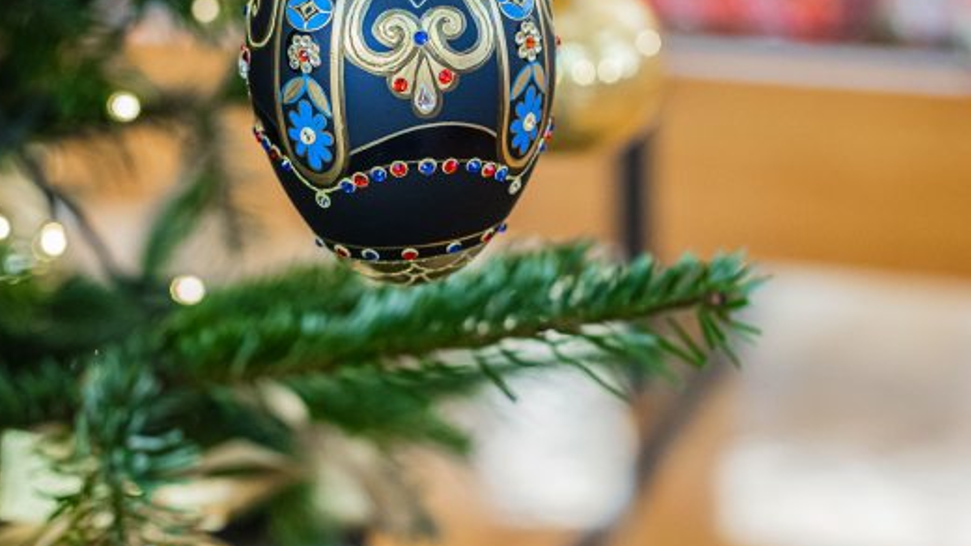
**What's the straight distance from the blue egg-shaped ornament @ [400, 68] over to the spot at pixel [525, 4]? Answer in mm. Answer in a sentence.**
I'd say 34 millimetres.

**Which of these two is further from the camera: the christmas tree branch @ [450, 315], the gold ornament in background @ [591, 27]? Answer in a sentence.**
The gold ornament in background, it's more distant.

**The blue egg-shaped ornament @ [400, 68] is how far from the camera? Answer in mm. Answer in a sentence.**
The blue egg-shaped ornament @ [400, 68] sits about 495 millimetres away.

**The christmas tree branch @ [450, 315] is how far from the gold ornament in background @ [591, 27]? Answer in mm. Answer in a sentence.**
My estimate is 225 millimetres.

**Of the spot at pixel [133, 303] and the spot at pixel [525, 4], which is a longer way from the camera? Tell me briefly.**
The spot at pixel [133, 303].

